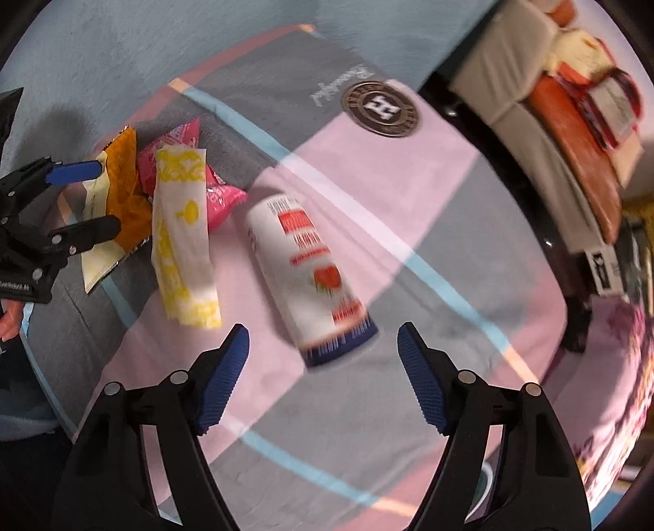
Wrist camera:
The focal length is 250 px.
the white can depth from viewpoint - 0.143 meters.
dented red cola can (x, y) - Not in this picture.
